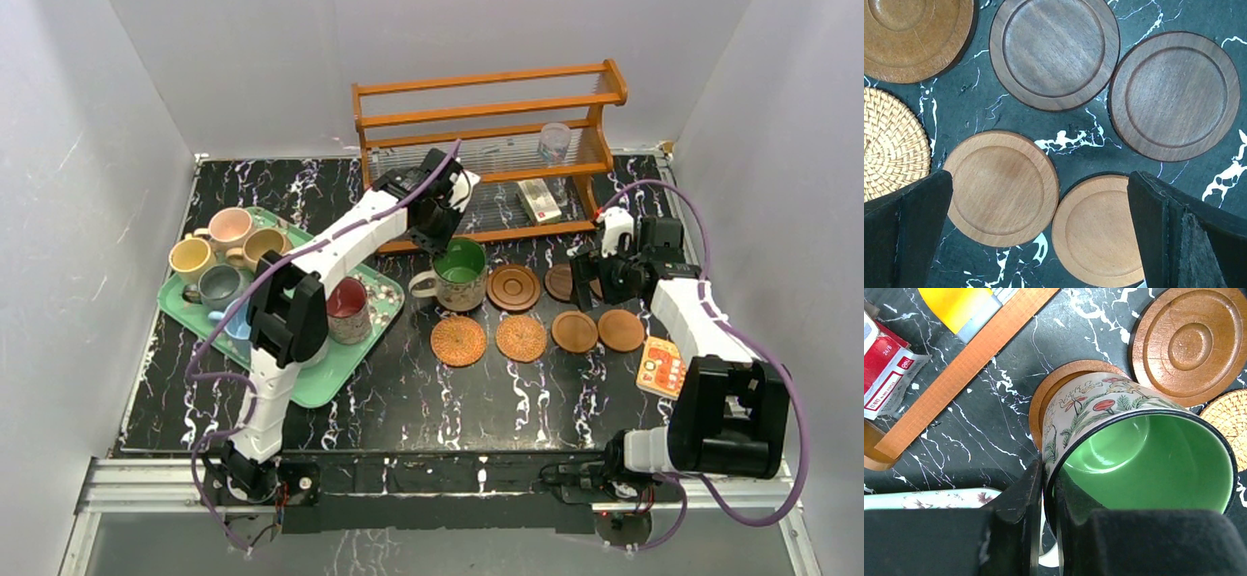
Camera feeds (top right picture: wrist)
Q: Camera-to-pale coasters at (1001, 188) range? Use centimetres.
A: 22.6
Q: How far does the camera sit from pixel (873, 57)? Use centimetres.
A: 21.0
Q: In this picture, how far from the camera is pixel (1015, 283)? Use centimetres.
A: 24.7
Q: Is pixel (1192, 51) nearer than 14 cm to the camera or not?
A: no
